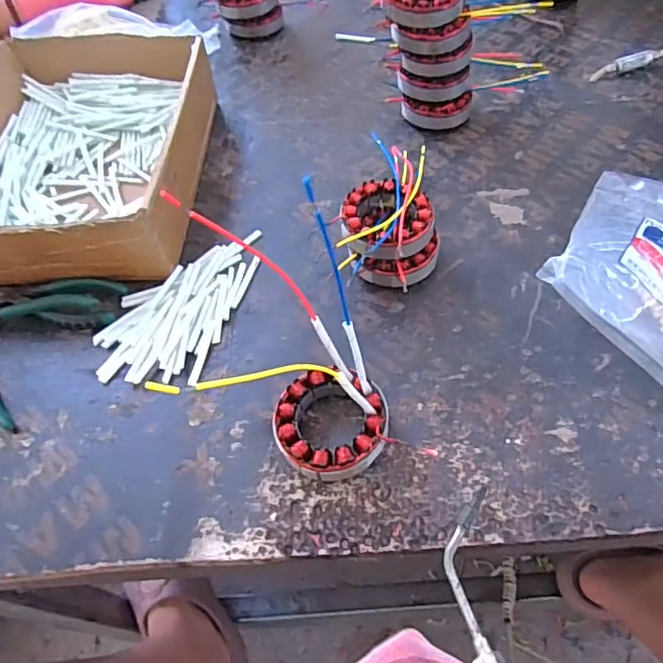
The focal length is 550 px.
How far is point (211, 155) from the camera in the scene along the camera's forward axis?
662 mm

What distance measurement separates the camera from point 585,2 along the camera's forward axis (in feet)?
2.75

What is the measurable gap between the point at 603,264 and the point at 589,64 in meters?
0.41

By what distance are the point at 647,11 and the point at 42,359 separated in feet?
3.02

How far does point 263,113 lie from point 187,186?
0.18 metres

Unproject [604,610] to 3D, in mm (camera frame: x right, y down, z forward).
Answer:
(333, 333, 655)

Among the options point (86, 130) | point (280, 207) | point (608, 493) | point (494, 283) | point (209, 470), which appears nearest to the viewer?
point (608, 493)

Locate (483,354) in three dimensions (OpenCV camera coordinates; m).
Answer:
(0.137, 0.018, 0.476)

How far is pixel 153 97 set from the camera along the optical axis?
2.223 ft

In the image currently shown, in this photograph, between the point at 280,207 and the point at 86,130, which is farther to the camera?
the point at 86,130

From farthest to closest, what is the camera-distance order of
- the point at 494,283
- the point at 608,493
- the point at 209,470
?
the point at 494,283, the point at 209,470, the point at 608,493

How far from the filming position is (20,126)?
0.66 meters

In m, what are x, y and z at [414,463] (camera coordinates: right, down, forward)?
(0.068, 0.101, 0.431)

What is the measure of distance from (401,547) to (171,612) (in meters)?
0.42

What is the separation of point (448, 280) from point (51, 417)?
371 mm

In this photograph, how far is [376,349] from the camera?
0.49 metres

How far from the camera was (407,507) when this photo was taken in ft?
1.35

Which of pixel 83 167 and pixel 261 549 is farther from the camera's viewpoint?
pixel 83 167

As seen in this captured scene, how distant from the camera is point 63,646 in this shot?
3.038 ft

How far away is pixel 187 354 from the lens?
0.50 meters

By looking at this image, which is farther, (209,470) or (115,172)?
(115,172)

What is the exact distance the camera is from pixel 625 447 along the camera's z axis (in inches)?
16.36

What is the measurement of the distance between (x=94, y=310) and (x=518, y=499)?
0.41 meters
